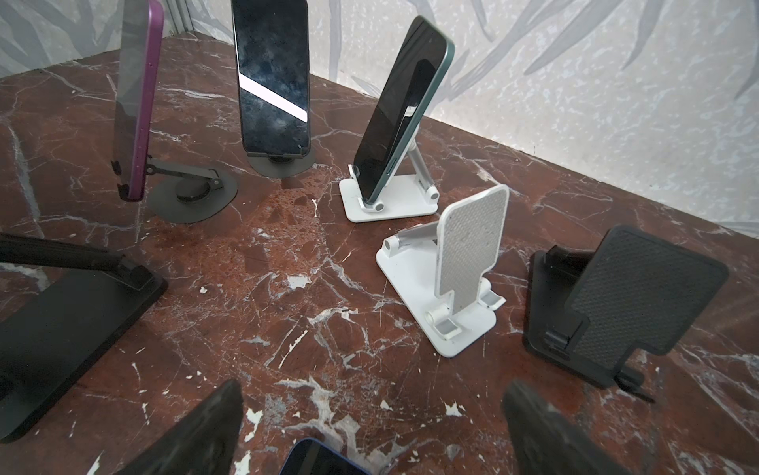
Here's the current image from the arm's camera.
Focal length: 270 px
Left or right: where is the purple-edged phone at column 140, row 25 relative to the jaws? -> Left.
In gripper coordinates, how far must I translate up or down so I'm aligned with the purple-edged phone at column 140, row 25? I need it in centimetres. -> Up 12.8 cm.
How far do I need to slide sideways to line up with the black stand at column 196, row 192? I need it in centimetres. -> Left 19.0 cm.
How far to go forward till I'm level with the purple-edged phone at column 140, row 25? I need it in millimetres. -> Approx. 158 mm.
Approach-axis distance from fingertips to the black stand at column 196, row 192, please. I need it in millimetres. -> Approx. 213 mm.
